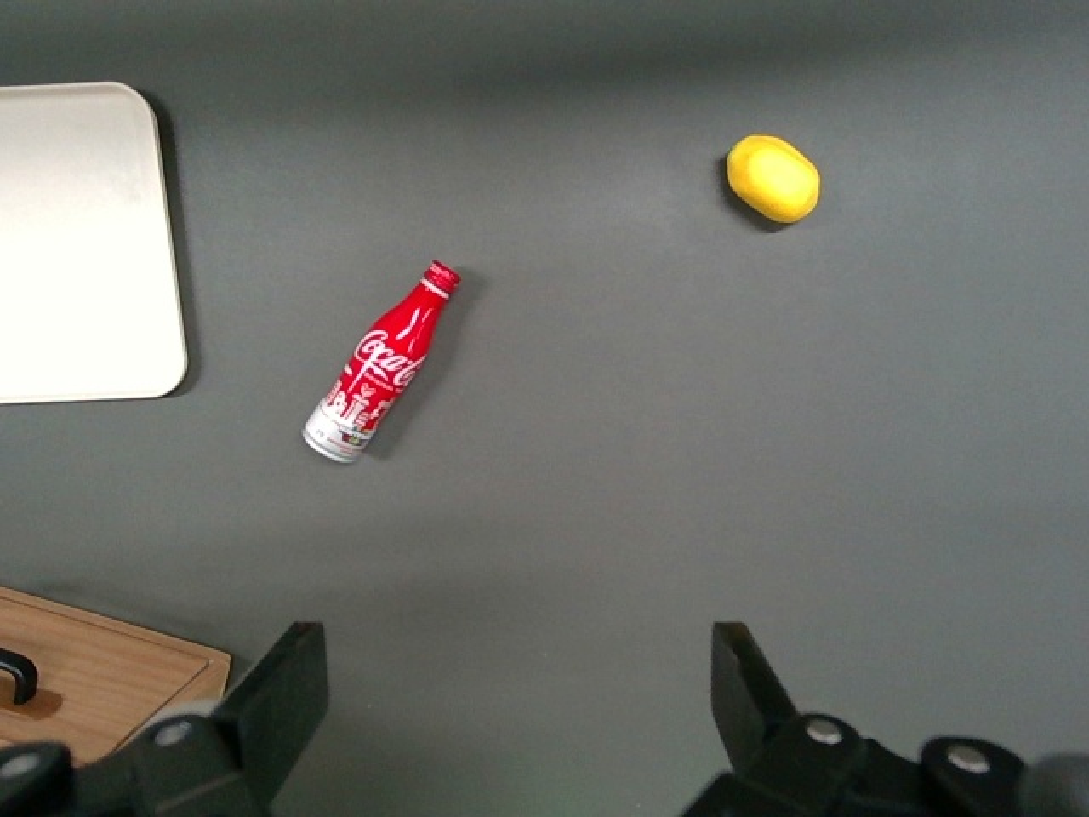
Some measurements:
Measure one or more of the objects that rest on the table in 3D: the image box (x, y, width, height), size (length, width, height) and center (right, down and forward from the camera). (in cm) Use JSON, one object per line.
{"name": "red coca-cola bottle", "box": [303, 260, 156, 203], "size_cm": [19.1, 5.2, 5.1], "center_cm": [-13.3, -3.8, 56.1]}

